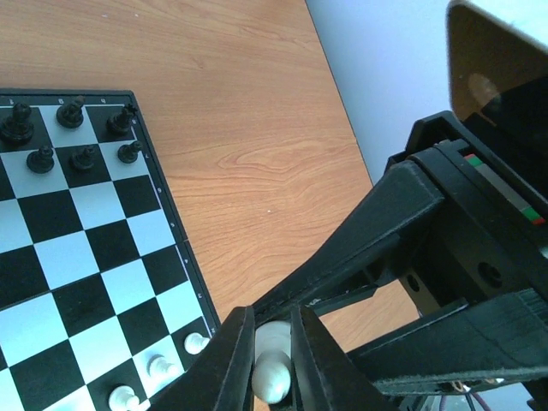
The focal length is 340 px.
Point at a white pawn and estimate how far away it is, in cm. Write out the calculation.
Location: (194, 342)
Endpoints: (190, 353), (199, 334)
Apparent size = √((199 − 190)² + (353 − 334)²) = 21 px
True size ≈ 1.6 cm
Depth = focal length × true size / apparent size = 340 × 1.6 / 21 = 25.9 cm
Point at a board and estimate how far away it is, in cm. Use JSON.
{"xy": [104, 291], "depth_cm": 23.4}
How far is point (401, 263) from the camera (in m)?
0.13
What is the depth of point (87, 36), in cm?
29.6
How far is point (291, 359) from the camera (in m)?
0.09
